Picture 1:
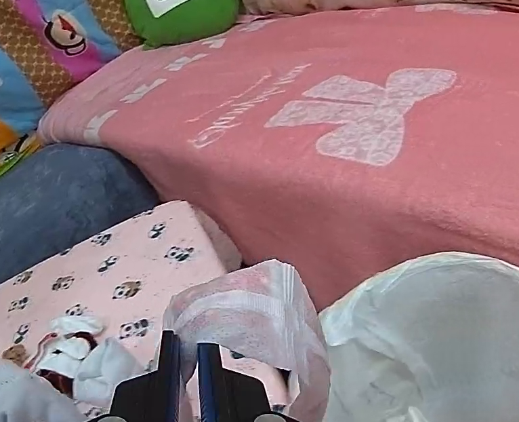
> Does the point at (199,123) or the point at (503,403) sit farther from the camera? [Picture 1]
Of the point at (199,123) and the point at (503,403), the more distant from the viewpoint is the point at (199,123).
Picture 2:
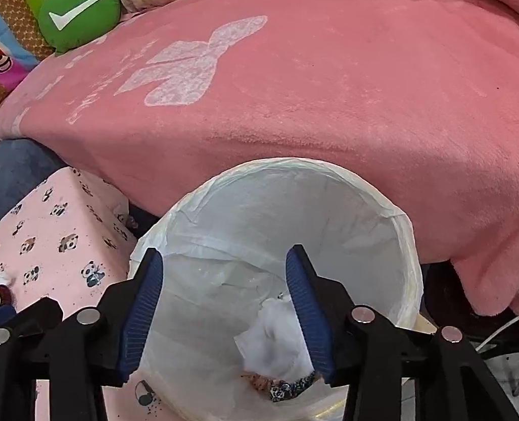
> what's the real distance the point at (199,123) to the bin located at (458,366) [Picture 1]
The real-world distance between the point at (199,123) and the bin located at (458,366) is approximately 505 mm.
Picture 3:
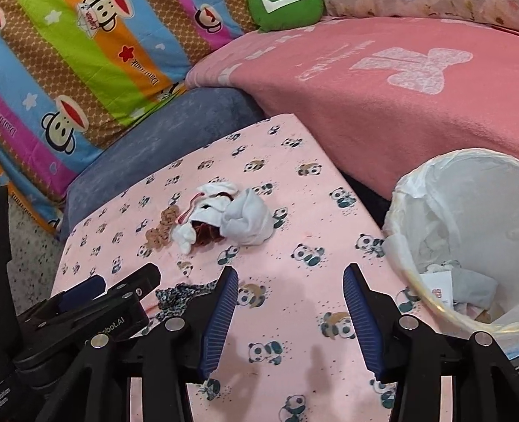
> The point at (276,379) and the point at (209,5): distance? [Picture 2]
A string stretched from the point at (276,379) to the point at (209,5) would measure 790 mm.
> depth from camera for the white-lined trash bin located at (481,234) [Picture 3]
The distance from the camera to the white-lined trash bin located at (481,234) is 314 mm.
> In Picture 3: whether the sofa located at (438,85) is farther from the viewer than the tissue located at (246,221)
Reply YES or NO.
YES
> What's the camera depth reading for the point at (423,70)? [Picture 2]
The point at (423,70) is at a depth of 282 mm.
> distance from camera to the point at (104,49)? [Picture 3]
The distance from the camera to the point at (104,49) comes out to 711 mm.
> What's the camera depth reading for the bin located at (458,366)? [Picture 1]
From where the picture was taken, the bin located at (458,366) is about 405 mm away.
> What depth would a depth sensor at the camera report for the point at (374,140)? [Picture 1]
Along the camera's viewing axis, the point at (374,140) is 478 mm out.
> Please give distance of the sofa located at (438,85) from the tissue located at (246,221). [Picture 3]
Between the sofa located at (438,85) and the tissue located at (246,221), the distance is 386 mm.
